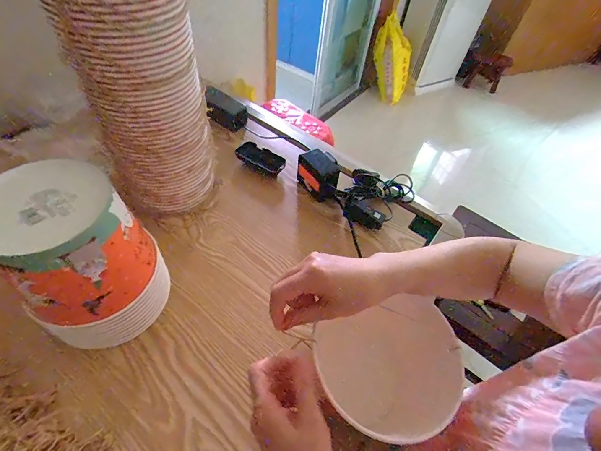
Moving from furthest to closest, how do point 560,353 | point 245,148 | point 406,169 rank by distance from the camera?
point 406,169
point 245,148
point 560,353

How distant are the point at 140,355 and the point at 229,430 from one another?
15.5 cm

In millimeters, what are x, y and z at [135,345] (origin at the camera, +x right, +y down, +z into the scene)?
(-224, 163, 434)

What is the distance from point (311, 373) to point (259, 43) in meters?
1.444

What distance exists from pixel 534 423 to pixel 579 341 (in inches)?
3.07

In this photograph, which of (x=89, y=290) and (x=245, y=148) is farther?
(x=245, y=148)

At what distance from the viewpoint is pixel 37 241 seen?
30.1 centimetres

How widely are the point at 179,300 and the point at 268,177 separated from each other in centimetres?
29.7

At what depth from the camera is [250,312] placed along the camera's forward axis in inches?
18.99

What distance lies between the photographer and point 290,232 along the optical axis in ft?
1.921

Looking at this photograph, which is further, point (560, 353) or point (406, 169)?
point (406, 169)

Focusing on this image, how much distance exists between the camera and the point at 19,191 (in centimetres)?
33.2

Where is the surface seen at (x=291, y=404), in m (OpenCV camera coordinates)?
(-0.008, 0.158, 0.284)

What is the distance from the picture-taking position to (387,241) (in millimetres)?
590

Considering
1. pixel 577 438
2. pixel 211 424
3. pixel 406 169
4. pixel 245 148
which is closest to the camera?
pixel 577 438

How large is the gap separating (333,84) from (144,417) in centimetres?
216.0

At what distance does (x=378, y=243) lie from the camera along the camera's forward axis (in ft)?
1.927

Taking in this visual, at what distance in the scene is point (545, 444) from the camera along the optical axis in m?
0.249

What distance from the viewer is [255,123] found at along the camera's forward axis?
2.509 feet

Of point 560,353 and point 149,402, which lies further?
point 149,402

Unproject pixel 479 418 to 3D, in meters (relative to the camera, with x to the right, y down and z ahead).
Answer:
(0.175, 0.189, 0.313)

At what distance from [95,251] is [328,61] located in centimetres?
203.7

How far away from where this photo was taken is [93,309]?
366 mm
